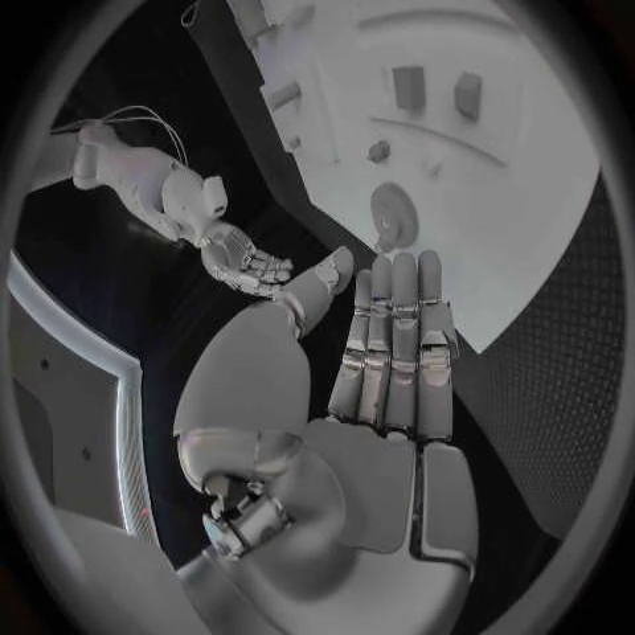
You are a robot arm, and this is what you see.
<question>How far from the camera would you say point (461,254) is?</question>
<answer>12.8 cm</answer>
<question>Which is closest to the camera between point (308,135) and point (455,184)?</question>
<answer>point (455,184)</answer>
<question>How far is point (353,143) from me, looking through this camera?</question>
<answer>15.4 cm</answer>
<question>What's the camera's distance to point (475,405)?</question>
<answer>23.3 cm</answer>
